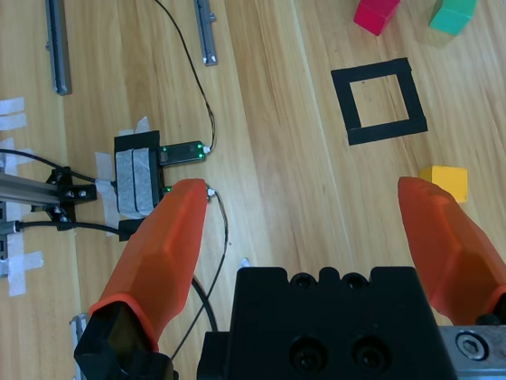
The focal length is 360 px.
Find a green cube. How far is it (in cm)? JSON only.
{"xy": [454, 8], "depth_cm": 43.0}
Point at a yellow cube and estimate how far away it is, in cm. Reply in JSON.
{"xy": [450, 178], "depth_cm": 39.2}
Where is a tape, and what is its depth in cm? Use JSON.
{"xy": [9, 106], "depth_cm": 44.1}
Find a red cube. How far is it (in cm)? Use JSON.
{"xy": [378, 4], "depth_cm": 43.0}
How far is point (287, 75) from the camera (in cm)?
45.4
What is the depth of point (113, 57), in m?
0.455
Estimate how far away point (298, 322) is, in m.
0.070
